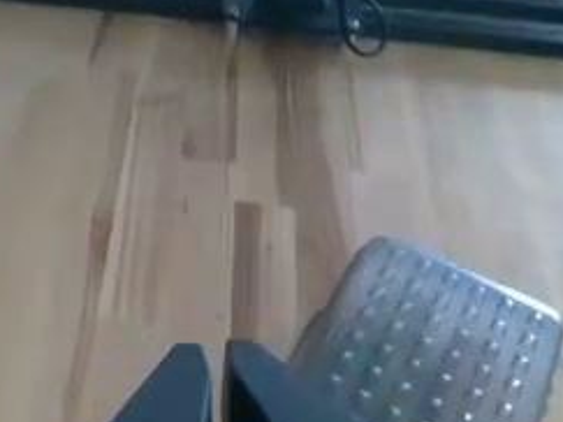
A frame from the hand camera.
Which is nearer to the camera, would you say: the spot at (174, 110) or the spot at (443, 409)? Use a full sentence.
Comparing the spot at (174, 110) and the spot at (443, 409), the smaller distance from the camera belongs to the spot at (443, 409).
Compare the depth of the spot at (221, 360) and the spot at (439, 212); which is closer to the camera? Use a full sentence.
When the spot at (221, 360) and the spot at (439, 212) are compared by distance to the camera, the closer is the spot at (221, 360).
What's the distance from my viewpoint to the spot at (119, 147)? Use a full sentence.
In this image, the depth of the spot at (119, 147) is roughly 23.1 in.
